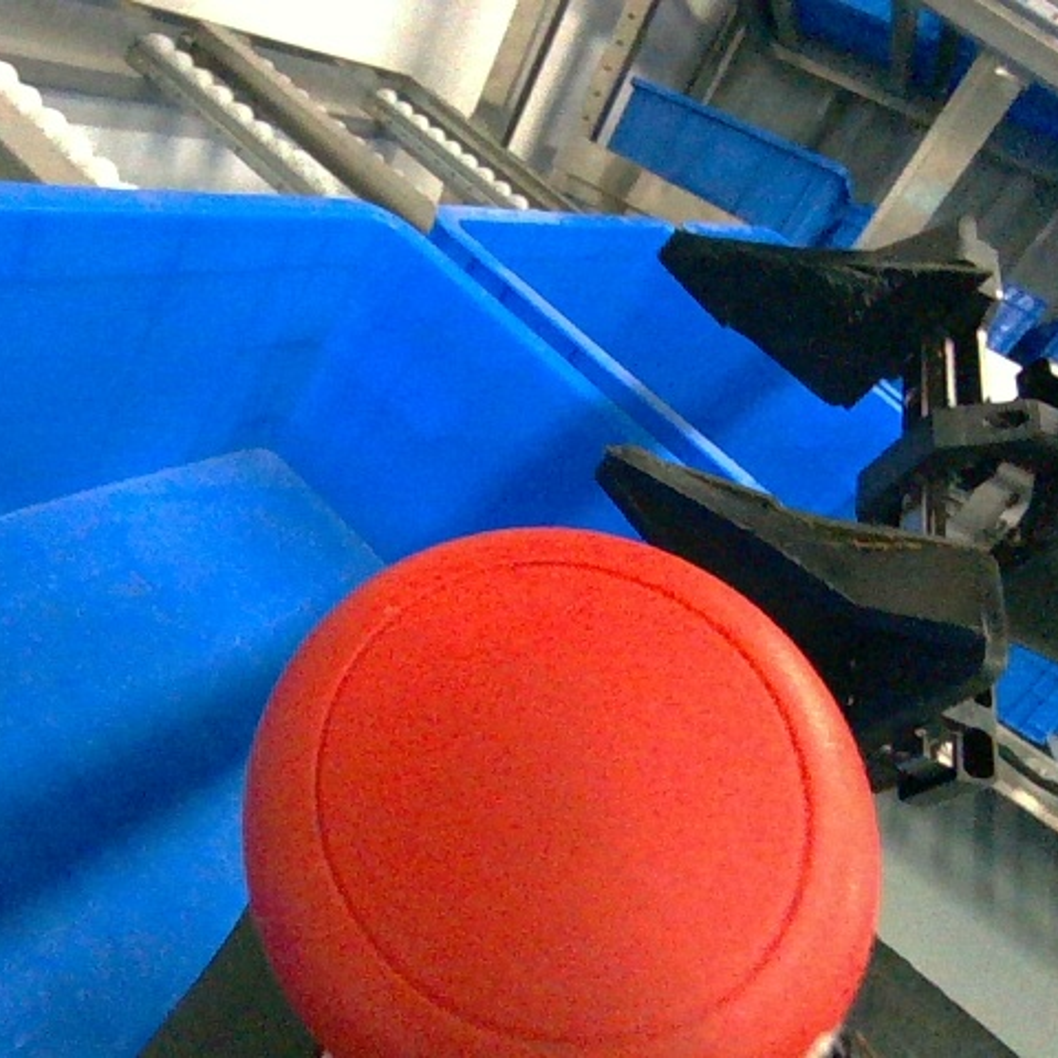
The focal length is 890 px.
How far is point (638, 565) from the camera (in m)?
0.066
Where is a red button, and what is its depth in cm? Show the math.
Position in the image: (565, 796)
Opposite edges: (247, 792), (871, 792)
Apparent size = 871 − 247 = 624 px
Physical size ≈ 4.5 cm
Depth = focal length × physical size ÷ apparent size = 890 × 4.5 ÷ 624 = 6.4 cm
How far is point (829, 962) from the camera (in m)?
0.055
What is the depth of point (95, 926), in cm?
30.5
